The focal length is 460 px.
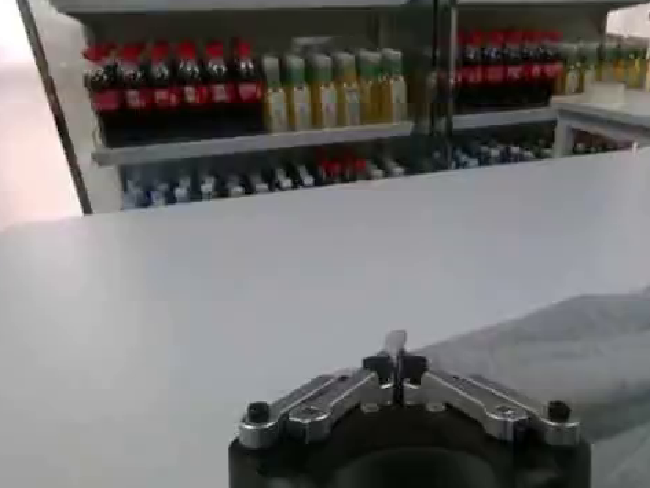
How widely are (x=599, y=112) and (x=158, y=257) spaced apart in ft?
3.728

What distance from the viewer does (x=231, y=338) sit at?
1.039 feet

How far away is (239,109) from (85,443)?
1147mm

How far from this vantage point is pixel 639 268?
0.358 meters

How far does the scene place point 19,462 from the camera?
237 mm

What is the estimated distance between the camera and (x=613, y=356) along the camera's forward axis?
256mm

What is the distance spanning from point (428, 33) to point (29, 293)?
3.705ft

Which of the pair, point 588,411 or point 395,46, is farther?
point 395,46

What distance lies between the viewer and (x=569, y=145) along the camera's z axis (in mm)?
1291

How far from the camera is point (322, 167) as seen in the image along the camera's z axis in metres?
1.429

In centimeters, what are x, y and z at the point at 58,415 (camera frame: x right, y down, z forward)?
(-14.8, 9.6, 26.5)

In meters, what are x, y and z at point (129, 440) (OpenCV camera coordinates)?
(-0.101, 0.102, 0.243)

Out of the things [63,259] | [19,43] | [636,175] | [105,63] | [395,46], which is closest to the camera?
[63,259]

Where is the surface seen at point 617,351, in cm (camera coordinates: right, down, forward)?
(18.0, 6.6, 26.0)

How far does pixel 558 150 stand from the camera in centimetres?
131.7

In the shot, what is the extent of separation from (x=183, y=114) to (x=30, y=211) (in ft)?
3.121

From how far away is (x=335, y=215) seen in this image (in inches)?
20.36

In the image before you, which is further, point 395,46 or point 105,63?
point 395,46

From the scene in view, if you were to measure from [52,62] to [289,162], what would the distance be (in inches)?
26.93

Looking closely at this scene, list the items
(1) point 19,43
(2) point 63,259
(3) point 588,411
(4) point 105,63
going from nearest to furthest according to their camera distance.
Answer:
(3) point 588,411 < (2) point 63,259 < (4) point 105,63 < (1) point 19,43

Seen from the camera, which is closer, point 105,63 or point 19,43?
point 105,63

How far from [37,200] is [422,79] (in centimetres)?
149.0

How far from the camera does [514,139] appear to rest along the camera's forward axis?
1.651 metres
